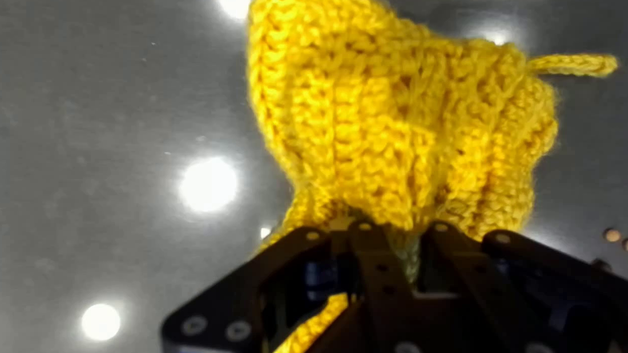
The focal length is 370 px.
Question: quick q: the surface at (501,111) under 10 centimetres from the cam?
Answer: No.

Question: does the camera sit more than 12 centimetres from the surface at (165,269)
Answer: Yes.

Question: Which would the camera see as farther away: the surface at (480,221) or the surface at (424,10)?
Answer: The surface at (424,10).

